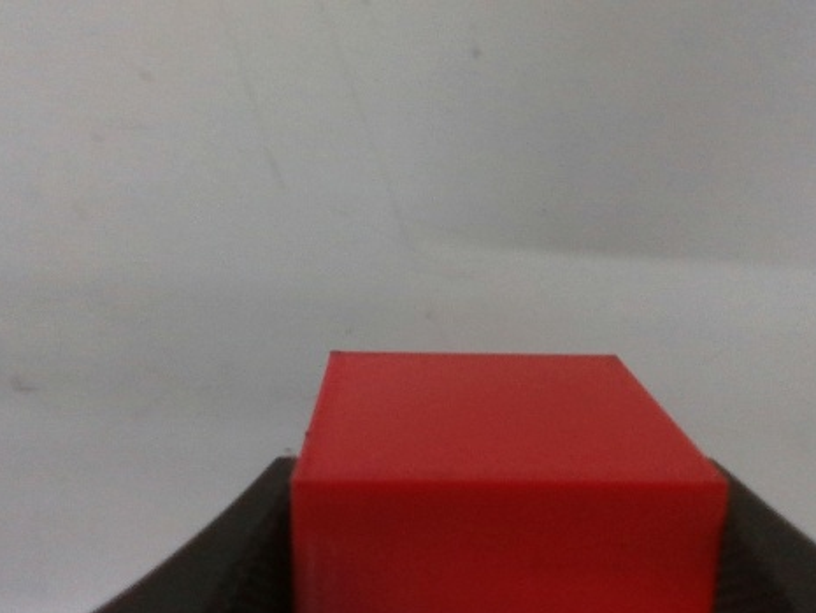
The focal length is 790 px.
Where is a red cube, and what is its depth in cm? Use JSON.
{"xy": [509, 497], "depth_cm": 9.8}
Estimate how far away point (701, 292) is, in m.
0.206
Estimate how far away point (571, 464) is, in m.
0.105
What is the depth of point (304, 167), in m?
0.201
